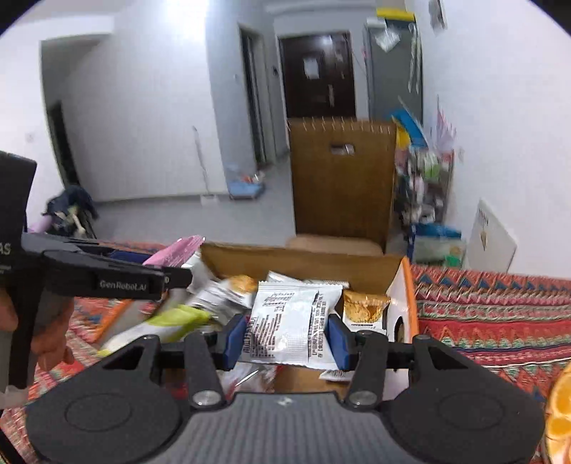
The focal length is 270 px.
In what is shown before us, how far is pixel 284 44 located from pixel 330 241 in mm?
4125

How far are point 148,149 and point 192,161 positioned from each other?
0.637 m

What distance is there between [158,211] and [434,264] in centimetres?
275.7

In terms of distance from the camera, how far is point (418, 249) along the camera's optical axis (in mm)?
1290

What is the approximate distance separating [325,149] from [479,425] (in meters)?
0.952

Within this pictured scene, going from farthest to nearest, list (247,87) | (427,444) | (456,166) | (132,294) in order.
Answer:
(247,87), (456,166), (132,294), (427,444)

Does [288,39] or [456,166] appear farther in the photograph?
[288,39]

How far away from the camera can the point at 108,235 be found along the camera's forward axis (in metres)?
2.422

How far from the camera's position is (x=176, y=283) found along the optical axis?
20.0 cm

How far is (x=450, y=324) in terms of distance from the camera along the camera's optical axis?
293 mm

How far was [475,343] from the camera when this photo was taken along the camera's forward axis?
0.850 feet

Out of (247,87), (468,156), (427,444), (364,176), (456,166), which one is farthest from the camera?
(247,87)

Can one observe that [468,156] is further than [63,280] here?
Yes

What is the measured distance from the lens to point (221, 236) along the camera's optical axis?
2.106 m

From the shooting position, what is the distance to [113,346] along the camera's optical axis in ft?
0.756

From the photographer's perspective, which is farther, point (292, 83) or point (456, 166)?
point (292, 83)

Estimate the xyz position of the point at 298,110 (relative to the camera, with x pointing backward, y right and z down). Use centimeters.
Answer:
(-394.8, 19.6, -246.3)

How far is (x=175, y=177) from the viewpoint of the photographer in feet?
8.953

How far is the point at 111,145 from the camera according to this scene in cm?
267.5

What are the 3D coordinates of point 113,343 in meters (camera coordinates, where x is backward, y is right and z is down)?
(-0.236, -0.191, 0.094)

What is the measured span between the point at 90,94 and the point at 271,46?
2802 millimetres

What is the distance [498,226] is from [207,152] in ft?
8.300

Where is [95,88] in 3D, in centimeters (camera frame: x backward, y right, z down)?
(-221.5, -247.7, -219.0)
